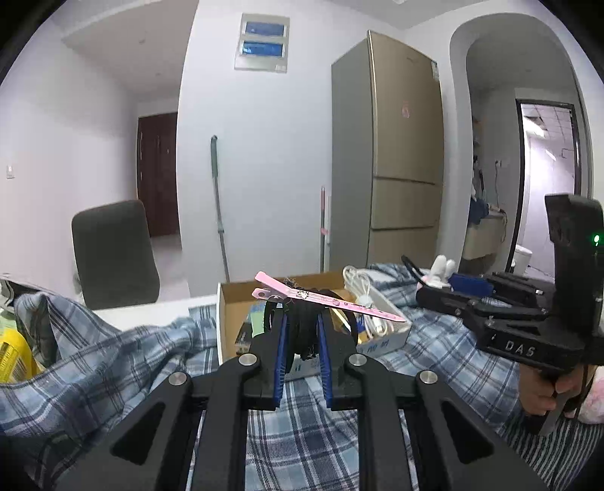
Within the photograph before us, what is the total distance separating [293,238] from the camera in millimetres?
1495

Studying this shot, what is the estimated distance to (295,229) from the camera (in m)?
1.480

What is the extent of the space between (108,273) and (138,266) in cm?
15.5

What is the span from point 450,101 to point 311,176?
118.2cm

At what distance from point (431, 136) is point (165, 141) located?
3.782m

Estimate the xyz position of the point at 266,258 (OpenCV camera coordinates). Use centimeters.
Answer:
(-22.5, 2.6, 147.8)

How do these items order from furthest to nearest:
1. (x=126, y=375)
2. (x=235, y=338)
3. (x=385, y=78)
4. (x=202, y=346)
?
(x=385, y=78)
(x=235, y=338)
(x=202, y=346)
(x=126, y=375)

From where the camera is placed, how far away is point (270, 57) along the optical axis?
3.429 feet

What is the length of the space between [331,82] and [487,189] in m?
2.051

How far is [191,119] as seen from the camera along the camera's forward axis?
3.457 ft

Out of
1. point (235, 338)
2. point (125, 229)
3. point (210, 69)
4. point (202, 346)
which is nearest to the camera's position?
point (202, 346)

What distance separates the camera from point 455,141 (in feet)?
3.915

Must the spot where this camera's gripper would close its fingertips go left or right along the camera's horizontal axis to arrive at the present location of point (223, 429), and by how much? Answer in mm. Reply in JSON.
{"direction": "left", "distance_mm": 19}

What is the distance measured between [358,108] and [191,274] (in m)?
1.372

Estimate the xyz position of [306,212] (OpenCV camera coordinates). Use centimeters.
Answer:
(3.1, -26.9, 147.0)

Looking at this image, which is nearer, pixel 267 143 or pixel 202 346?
pixel 202 346

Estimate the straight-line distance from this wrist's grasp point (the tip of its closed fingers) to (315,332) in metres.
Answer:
0.014

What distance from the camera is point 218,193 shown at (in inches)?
49.22

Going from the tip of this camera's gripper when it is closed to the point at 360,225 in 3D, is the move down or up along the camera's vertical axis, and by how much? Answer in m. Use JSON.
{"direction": "up", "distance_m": 0.190}

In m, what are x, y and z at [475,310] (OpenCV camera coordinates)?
(0.115, 0.037, 0.119)

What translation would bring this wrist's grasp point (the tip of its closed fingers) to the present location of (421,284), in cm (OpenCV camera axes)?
(9.8, -1.1, 4.0)

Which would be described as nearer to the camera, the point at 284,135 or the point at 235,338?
the point at 235,338

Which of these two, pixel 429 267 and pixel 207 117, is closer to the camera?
pixel 207 117

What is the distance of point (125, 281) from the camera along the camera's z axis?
79.3 centimetres

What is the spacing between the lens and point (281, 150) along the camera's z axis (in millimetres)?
1290

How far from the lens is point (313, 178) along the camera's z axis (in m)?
1.411

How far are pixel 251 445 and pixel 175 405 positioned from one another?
0.525 feet
